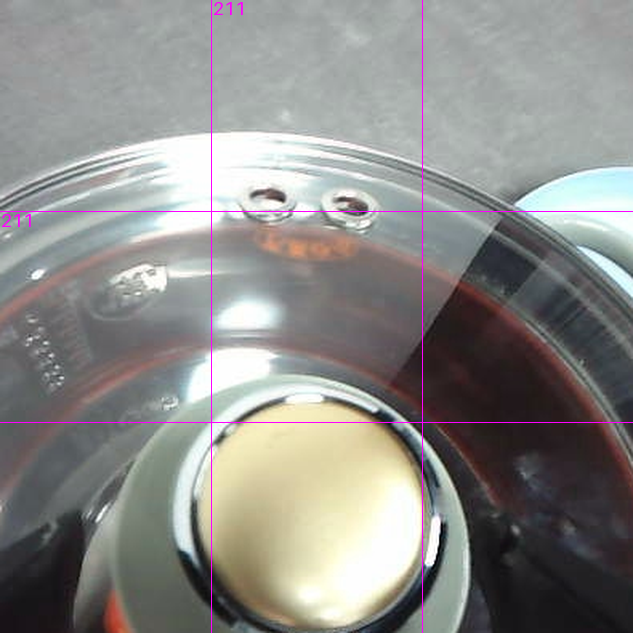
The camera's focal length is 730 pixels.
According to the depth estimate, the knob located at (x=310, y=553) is 4.5 inches from the camera.
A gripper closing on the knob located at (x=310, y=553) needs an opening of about 1.5 inches.
